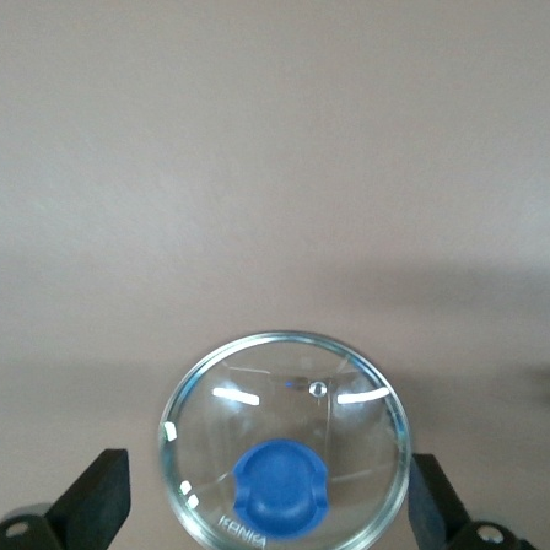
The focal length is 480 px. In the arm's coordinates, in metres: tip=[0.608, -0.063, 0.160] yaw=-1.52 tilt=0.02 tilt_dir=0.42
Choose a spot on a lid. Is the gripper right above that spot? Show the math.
Lid: pixel (286, 442)
Where the gripper would land: (286, 373)
Offset right in the image ≈ 0.000 m
Offset up in the image ≈ -0.030 m
Image right, in the arm's axes = (cos(yaw), sin(yaw)) = (cos(-1.52), sin(-1.52)) = (0.051, -0.999)
Image up, in the arm's axes = (-sin(yaw), cos(yaw)) = (0.999, 0.051)
Move = offset right * image right + offset up * image up = 0.000 * (0.051, -0.999) + (-0.030) * (0.999, 0.051) = (-0.030, -0.002) m
Goal = tip + move = (0.608, -0.063) + (-0.030, -0.002) = (0.578, -0.065) m
Distance to move = sqrt((-0.030)^2 + (-0.002)^2) = 0.030 m
Lined up (within 0.02 m)? 0.030 >= 0.02, so no
